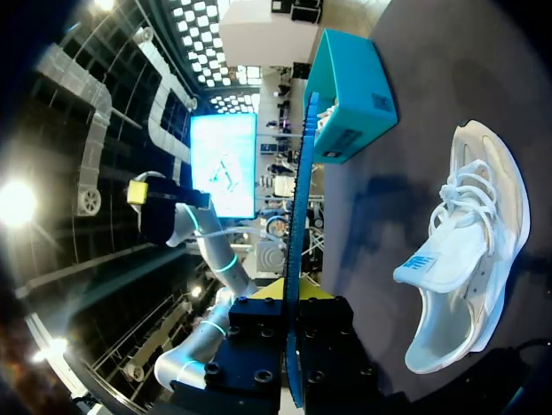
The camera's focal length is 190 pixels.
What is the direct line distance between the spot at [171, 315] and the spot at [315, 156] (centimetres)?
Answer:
733.9 centimetres
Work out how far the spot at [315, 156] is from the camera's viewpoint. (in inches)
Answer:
It's 23.2 inches away.
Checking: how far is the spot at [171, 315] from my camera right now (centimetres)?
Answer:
522.3 centimetres, roughly.
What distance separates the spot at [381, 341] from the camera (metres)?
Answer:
Around 0.309 metres.
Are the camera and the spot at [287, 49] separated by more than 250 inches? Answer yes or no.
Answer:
No.
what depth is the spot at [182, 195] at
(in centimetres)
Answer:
29.3 centimetres or so.
